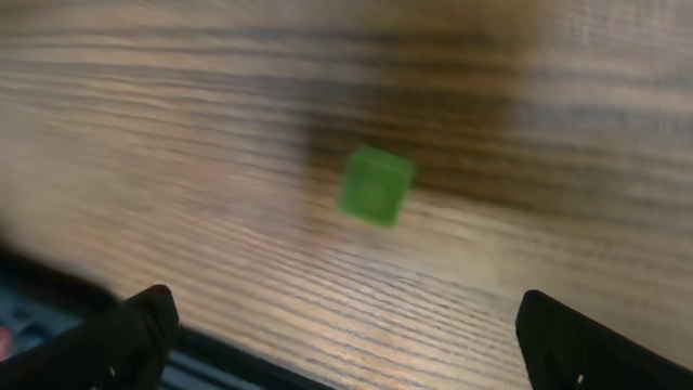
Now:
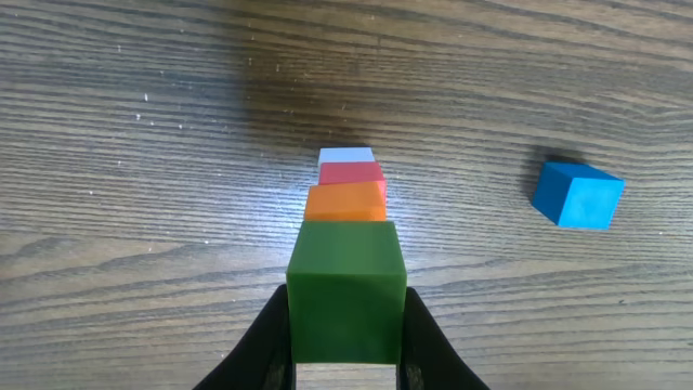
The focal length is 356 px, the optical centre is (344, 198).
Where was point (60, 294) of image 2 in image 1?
[101, 31]
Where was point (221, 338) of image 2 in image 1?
[250, 132]
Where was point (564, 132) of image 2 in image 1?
out of view
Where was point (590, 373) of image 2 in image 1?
out of view
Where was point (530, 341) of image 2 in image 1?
[689, 250]
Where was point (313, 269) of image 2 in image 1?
moved
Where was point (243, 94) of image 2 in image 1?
out of view
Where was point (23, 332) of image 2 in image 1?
[60, 75]
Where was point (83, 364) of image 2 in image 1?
[104, 133]
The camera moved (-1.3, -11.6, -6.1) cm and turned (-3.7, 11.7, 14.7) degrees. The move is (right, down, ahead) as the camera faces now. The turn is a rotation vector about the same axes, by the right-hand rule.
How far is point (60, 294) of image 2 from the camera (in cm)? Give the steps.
Same point in image 1: (101, 31)
Lens distortion: small
Without the rotation = (101, 31) rotated by (3.7, -11.7, -14.7) degrees = (-85, 59)
Parallax in y = 59 − 294 = -235 px
Pixels from centre = 59 − 198 = -139 px
Depth = (focal length × move down − pixels from centre × move ahead) ÷ parallax = (356 × (-11.6) − (-139) × (-6.1)) ÷ (-235) = (-4129.6 − 847.9) ÷ (-235) = -4977.5 ÷ (-235) = 21.2 cm
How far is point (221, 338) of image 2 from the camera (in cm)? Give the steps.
Same point in image 1: (250, 132)
Lens distortion: small
Without the rotation = (250, 132) rotated by (3.7, -11.7, -14.7) degrees = (147, 140)
Parallax in y = 140 − 338 = -198 px
Pixels from centre = 140 − 198 = -58 px
Depth = (focal length × move down − pixels from centre × move ahead) ÷ parallax = (356 × (-11.6) − (-58) × (-6.1)) ÷ (-198) = (-4129.6 − 353.8) ÷ (-198) = -4483.4 ÷ (-198) = 22.6 cm
